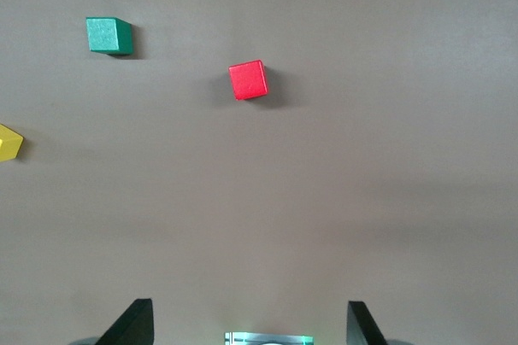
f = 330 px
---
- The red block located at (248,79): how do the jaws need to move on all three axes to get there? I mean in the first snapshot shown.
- Go 28 millimeters to the left, 187 millimeters up and 370 millimeters forward.
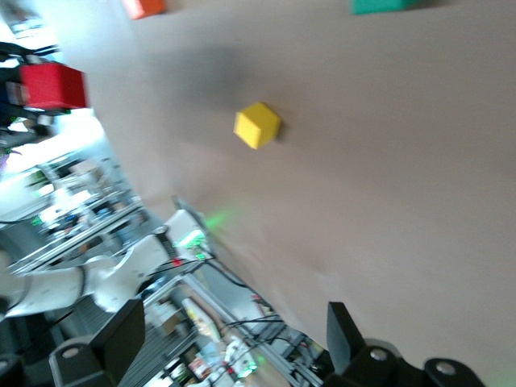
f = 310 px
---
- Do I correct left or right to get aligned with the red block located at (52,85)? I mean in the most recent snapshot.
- My answer: left.
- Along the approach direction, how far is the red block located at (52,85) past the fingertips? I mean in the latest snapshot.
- 220 millimeters along the approach axis.
